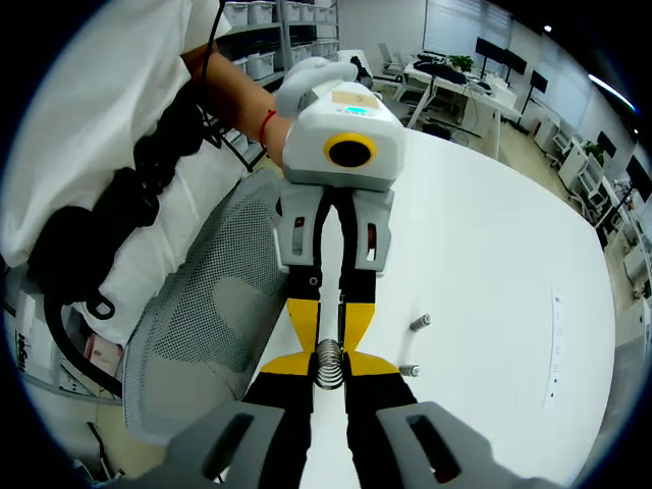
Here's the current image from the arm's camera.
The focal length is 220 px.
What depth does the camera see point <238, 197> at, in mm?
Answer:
Approximately 285 millimetres
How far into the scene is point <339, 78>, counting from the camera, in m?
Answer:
Approximately 0.10 metres
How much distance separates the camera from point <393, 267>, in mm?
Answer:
Approximately 361 millimetres
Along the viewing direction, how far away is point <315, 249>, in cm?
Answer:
Approximately 15 centimetres
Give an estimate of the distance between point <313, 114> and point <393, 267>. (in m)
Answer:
Approximately 0.31 metres
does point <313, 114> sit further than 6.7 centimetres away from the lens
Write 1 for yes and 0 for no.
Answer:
1
